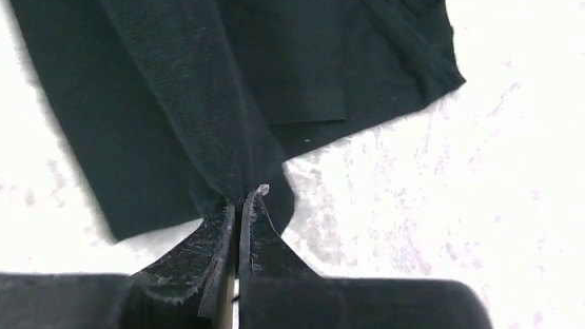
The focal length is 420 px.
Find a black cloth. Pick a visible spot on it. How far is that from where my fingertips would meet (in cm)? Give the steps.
Where the fingertips would meet: at (241, 203), depth ~ 14.9 cm
Black cloth: at (164, 0), depth ~ 18.5 cm
Forward = object depth - fingertip depth = 18.5 - 14.9 = 3.6 cm
Right of the fingertips ~ -3.5 cm
Down from the fingertips ~ -8.6 cm
Straight-line distance = sqrt(forward**2 + right**2 + down**2) = sqrt(3.6**2 + (-3.5)**2 + (-8.6)**2) = 10.0 cm
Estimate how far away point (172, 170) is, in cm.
27.3
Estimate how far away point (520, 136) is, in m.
0.317
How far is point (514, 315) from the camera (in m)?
0.326
